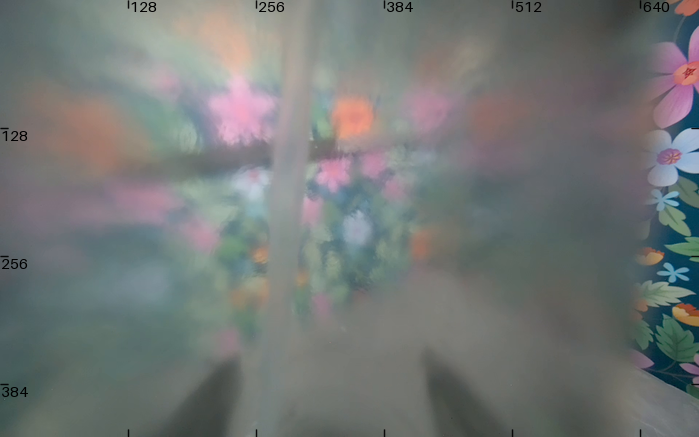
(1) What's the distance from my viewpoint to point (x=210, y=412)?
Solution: The camera is 6.9 centimetres from point (x=210, y=412).
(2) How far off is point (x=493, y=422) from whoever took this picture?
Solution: Its depth is about 6.2 centimetres.
